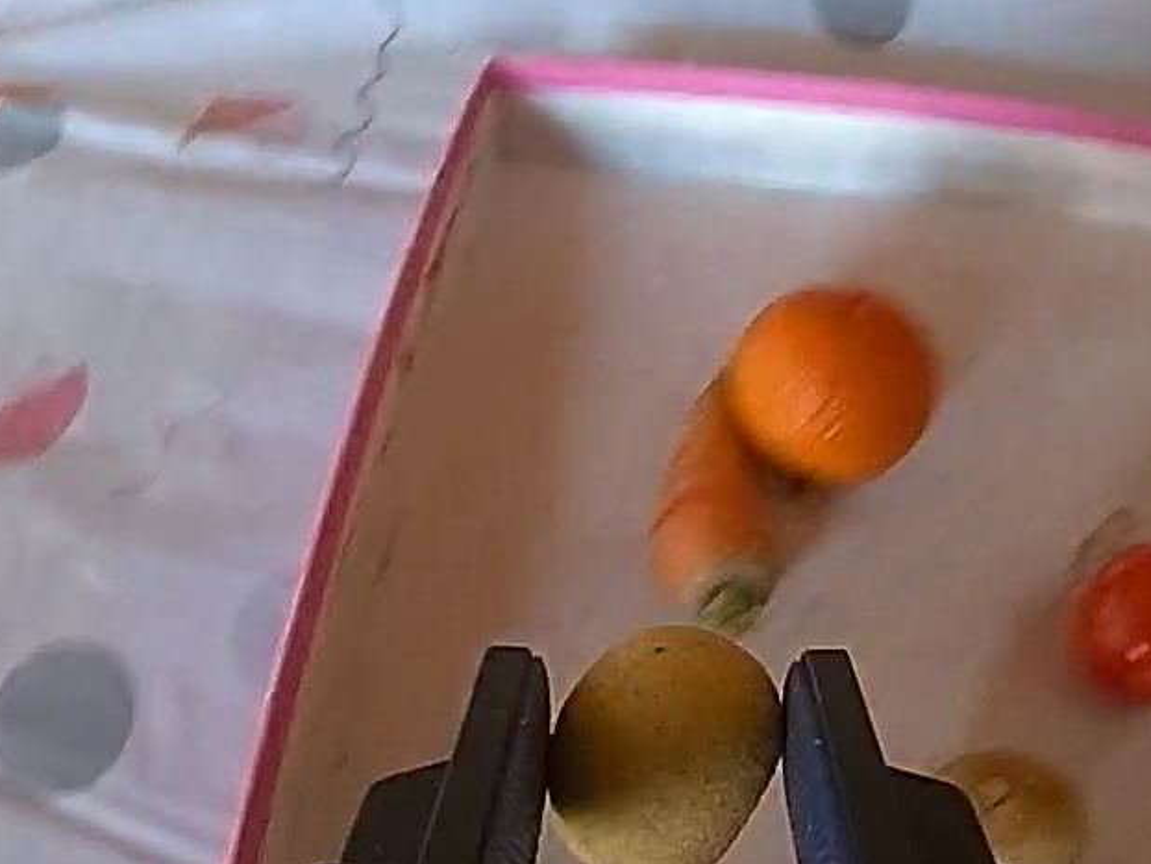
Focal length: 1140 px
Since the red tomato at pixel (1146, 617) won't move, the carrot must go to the right in the image to meet it.
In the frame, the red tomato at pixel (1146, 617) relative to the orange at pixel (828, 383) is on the right.
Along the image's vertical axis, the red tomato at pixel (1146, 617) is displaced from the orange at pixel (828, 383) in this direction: down.
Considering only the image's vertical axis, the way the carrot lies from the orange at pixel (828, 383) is down.
